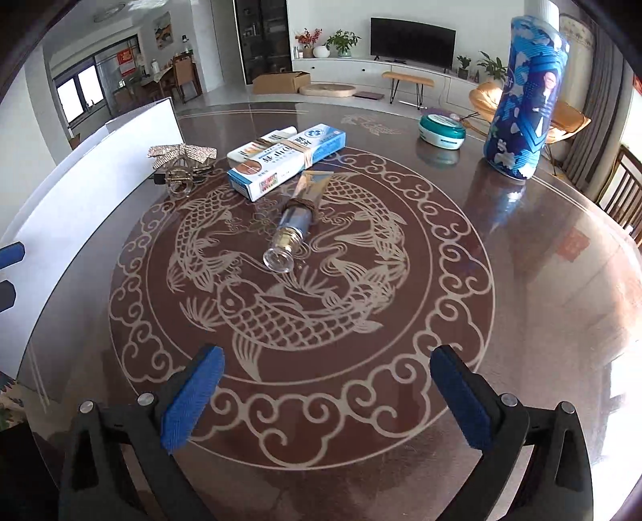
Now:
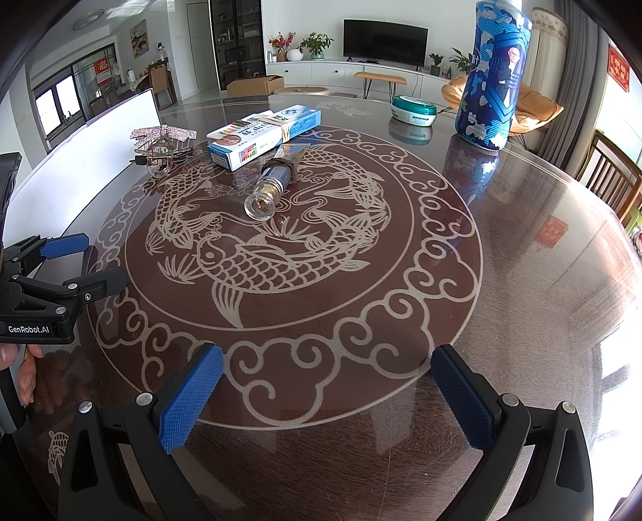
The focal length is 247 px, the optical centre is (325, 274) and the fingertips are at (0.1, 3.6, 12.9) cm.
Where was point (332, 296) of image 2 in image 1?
[343, 358]
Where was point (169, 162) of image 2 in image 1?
[189, 183]
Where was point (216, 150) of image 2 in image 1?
[236, 179]
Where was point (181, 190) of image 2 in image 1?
[201, 219]
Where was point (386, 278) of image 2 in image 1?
[396, 341]
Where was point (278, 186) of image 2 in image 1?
[297, 235]
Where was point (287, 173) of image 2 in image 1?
[307, 216]
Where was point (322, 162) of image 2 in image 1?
[345, 197]
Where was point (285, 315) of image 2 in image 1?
[299, 373]
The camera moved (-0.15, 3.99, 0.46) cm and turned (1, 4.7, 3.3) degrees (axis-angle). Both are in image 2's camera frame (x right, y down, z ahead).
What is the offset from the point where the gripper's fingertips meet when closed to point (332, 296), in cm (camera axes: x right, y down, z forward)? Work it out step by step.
In image 1: (343, 358)
Lens distortion: small
Without the rotation = (343, 358) rotated by (-1, -4.7, -3.3) degrees = (328, 362)
Parallax in y = 362 - 296 = 66 px
Pixels from centre = 362 - 274 = 88 px
Depth = (focal length × move down - pixels from centre × move ahead) / parallax = (247 × 3.99 - 88 × 0.46) / 66 = (985.53 - 40.48) / 66 = 945.05 / 66 = 14.3 cm
Right of the camera = (x - centre x) × depth / focal length = (332 - 325) × 14.3 / 247 = 0.4 cm
Down from the camera = (y - centre y) × depth / focal length = (296 - 274) × 14.3 / 247 = 1.3 cm
Offset = (right, down, depth) - fingertips = (0.4, 1.3, 14.3) - (0.1, 3.6, 12.9) = (0.3, -2.3, 1.4) cm
If I closed now, would that point be between the fingertips? no
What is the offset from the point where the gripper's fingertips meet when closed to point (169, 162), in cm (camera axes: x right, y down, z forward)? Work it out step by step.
In image 1: (189, 183)
Lens distortion: too large to triangulate
Depth ≈ 22.6 cm
Right of the camera ≈ -18.4 cm
Down from the camera ≈ -13.1 cm
Offset = (right, down, depth) - fingertips = (-18.4, -13.1, 22.6) - (0.1, 3.6, 12.9) = (-18.5, -16.7, 9.7) cm
If I closed now, would that point be between the fingertips? no
